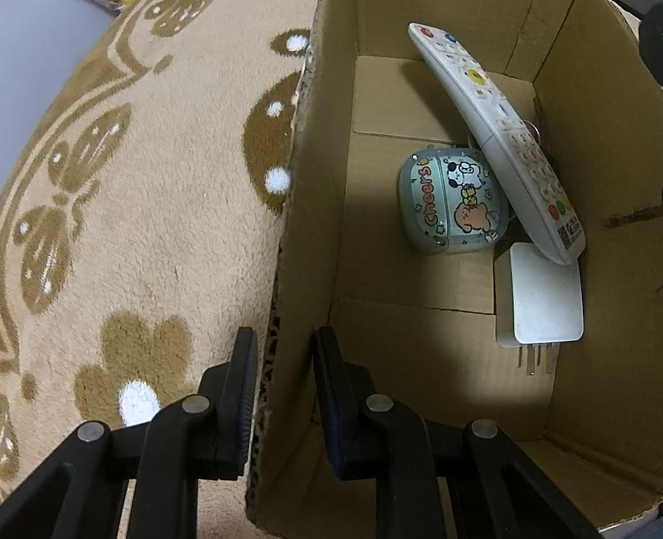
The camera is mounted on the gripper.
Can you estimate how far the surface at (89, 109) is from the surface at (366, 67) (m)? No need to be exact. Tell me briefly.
Looks like 0.27 meters.
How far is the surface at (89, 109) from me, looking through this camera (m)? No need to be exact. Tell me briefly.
Maybe 0.25 meters.
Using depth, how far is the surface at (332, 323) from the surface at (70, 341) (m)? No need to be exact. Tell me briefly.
Best guess: 0.19 meters.
